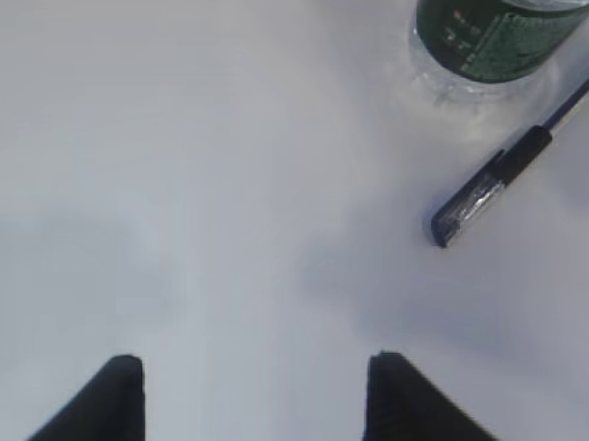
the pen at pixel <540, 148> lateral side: right
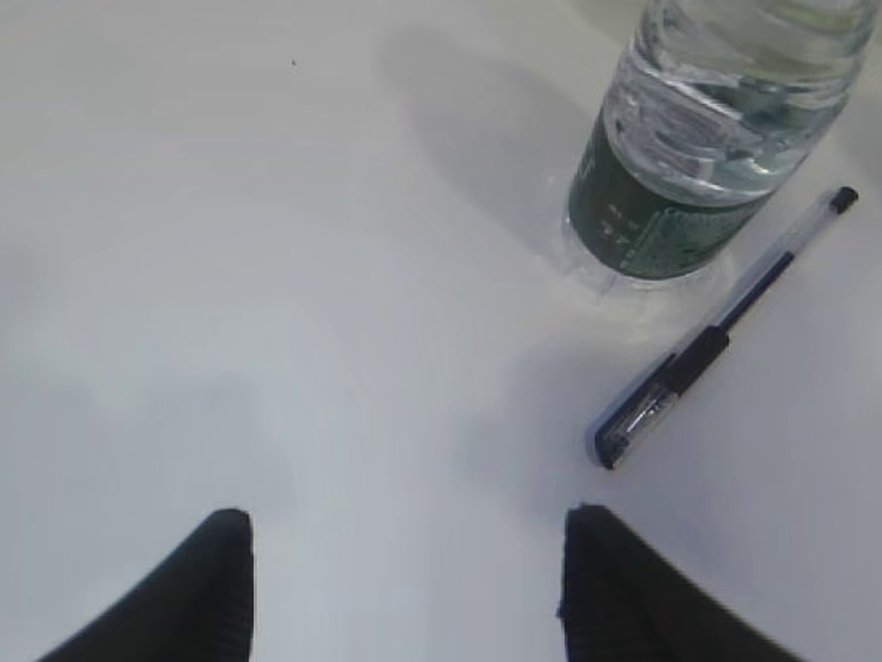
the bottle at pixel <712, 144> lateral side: right
